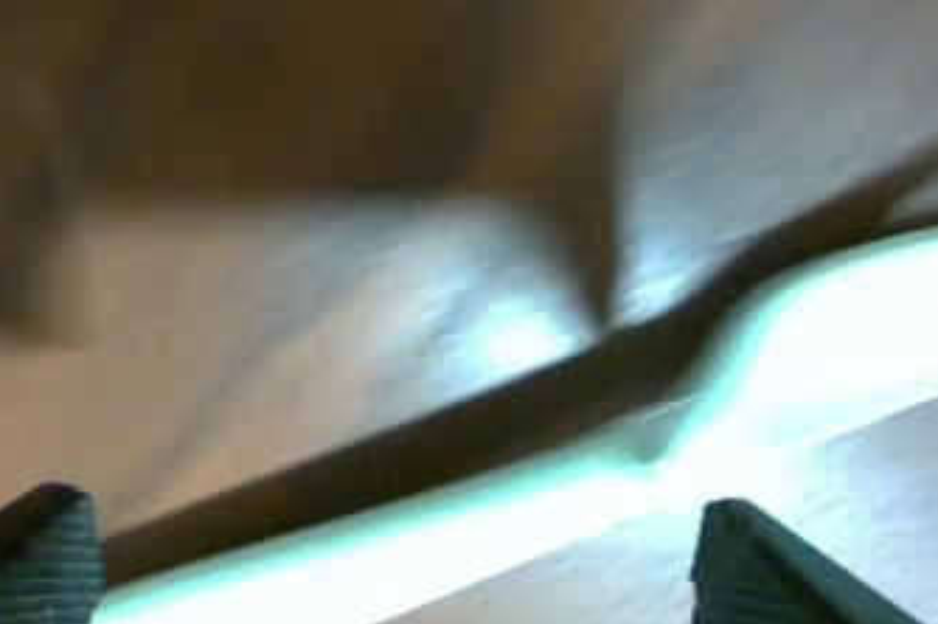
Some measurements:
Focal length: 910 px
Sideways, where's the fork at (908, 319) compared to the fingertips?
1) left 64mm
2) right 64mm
2) right 64mm
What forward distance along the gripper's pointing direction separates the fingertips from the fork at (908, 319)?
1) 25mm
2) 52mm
1) 25mm
